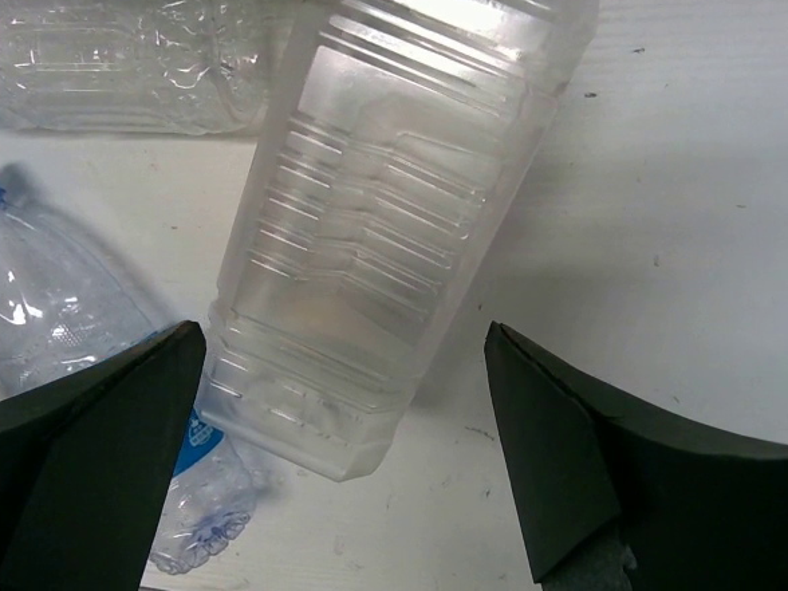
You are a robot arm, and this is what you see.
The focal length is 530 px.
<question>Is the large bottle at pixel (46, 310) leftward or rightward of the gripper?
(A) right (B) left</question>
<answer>(B) left</answer>
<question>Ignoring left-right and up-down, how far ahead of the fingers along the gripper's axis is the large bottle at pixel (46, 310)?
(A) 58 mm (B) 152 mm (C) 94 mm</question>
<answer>(A) 58 mm</answer>
